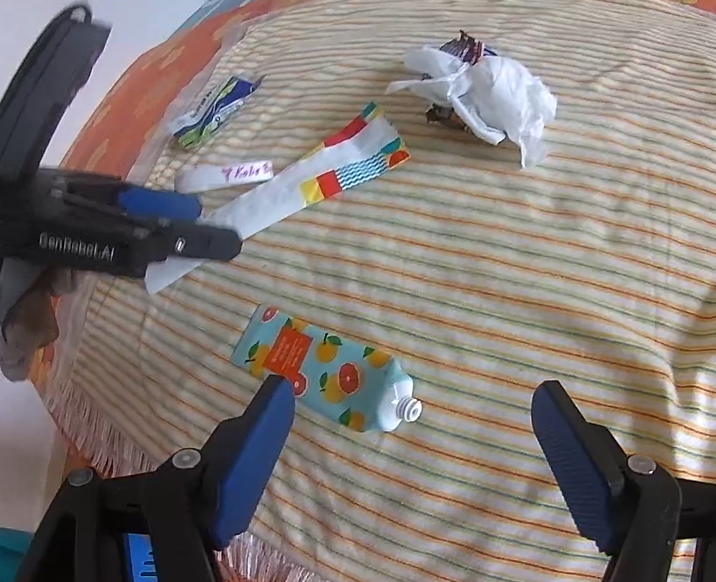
The depth of the orange-covered bed at (160,64) is 57.6 centimeters.
The estimated depth of the fruit-print tube at (328,368) from the camera is 18.0 centimeters.
The distance between the camera and the striped cloth at (630,246) comes out to 15.4 centimeters.
The segment joining the dark wrapper at (465,48) and the blue-green packet at (211,103) has a length of 23.8 centimeters.
The straight-line distance between the fruit-print tube at (328,368) and the orange-covered bed at (160,64) is 69.4 centimeters.
Of the dark wrapper at (465,48) and the blue-green packet at (211,103), the camera is farther from the blue-green packet.
